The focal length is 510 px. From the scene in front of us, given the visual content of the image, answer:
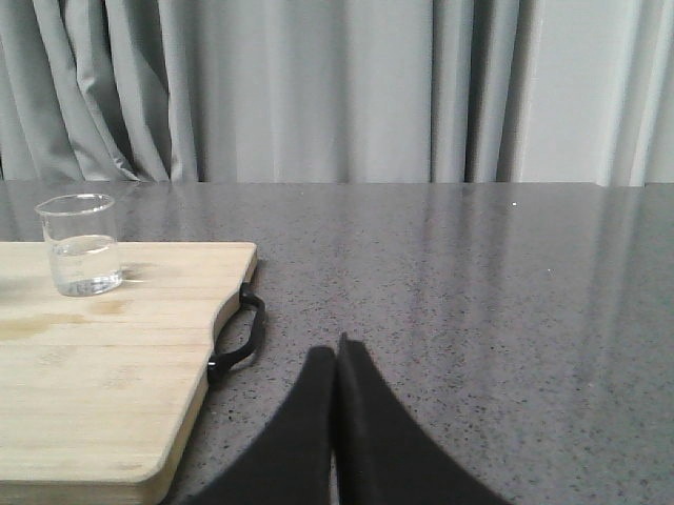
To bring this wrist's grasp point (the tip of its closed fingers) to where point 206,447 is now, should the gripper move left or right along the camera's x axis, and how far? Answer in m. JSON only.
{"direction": "left", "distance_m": 0.064}

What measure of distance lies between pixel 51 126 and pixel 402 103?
504 millimetres

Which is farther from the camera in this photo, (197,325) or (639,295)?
(639,295)

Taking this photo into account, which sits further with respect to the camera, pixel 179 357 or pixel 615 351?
pixel 615 351

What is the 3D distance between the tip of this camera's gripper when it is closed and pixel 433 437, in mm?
160

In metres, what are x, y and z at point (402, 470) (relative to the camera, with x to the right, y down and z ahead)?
(0.008, 0.030, 0.068)

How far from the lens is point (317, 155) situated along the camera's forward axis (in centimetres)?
76.7

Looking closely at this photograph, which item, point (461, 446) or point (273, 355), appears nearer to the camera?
point (461, 446)

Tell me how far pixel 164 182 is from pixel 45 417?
1.866 ft

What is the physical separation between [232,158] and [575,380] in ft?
2.025

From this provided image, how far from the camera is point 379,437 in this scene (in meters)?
0.077

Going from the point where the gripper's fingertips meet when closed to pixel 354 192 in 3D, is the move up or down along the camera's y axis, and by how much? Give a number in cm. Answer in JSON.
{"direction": "up", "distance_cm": 10.1}

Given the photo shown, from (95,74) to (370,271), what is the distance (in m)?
0.499

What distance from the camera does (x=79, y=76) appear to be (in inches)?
27.42

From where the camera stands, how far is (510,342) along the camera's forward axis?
0.339 m

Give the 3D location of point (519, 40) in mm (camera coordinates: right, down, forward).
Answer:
(245, -275, 711)

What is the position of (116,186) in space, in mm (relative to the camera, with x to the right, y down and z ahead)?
(-320, -77, 741)

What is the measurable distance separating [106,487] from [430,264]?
32.6 centimetres

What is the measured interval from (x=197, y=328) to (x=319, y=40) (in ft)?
1.696

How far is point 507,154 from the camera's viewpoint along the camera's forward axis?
76.5 cm

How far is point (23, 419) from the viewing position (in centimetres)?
24.7

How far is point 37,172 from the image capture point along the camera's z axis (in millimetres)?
763

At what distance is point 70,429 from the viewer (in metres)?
0.237

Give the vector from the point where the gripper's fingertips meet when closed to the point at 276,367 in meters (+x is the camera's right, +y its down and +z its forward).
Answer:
(-0.039, 0.044, 0.192)

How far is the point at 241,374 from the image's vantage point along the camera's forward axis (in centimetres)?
30.3

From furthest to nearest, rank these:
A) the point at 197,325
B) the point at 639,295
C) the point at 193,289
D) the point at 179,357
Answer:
the point at 639,295
the point at 193,289
the point at 197,325
the point at 179,357

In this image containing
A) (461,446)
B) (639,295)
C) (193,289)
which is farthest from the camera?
(639,295)
